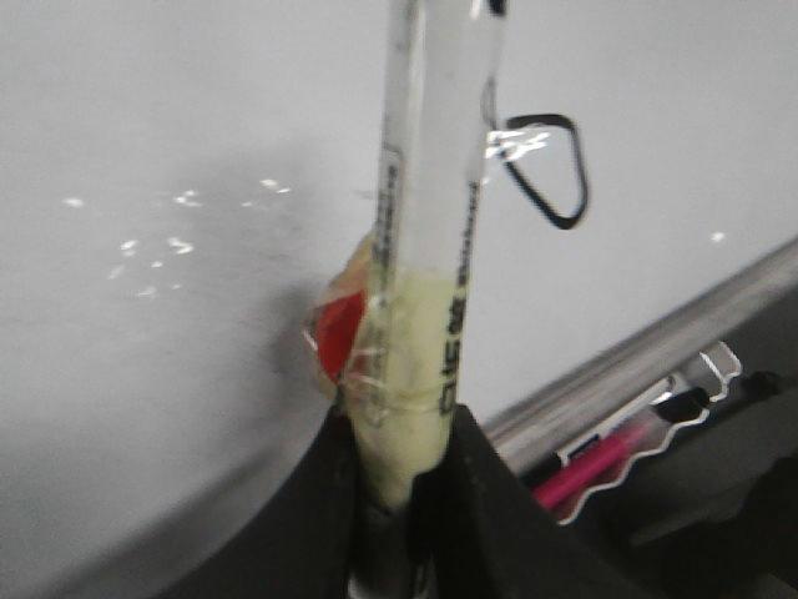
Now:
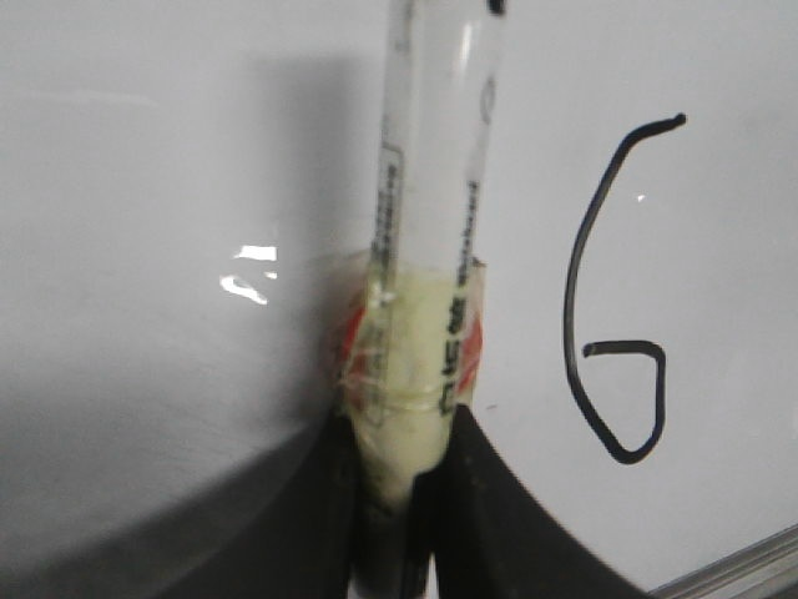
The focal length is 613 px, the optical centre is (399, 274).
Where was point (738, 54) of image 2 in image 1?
out of view
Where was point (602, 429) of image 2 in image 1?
[536, 199]
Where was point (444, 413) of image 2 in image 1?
on the gripper
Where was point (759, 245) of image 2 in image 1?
[636, 24]
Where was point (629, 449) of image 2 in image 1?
[560, 217]
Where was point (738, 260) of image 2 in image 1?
[621, 38]
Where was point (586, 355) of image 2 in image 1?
[511, 130]
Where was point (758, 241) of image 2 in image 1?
[634, 20]
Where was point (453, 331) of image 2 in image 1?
moved
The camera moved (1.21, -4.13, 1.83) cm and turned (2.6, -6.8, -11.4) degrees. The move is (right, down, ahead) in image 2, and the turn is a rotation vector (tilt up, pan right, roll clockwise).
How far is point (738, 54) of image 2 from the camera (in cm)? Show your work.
Match in image 1: out of view, so can't triangulate
Estimated depth ~ 14.2 cm
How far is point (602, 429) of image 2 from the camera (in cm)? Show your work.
Match in image 1: (536, 199)
Lens distortion: small
Corrected for the turn = (536, 199) rotated by (-2.6, 6.8, 11.4) degrees = (624, 262)
Disparity in y = 262 - 429 = -167 px
Pixels from centre = 262 - 274 = -12 px
Depth = (focal length * move down - pixels from centre * move ahead) / disparity = (613 * (-4.13) - (-12) * 1.83) / (-167) = (-2531.69 - (-21.96)) / (-167) = -2509.73 / (-167) = 15.0 cm
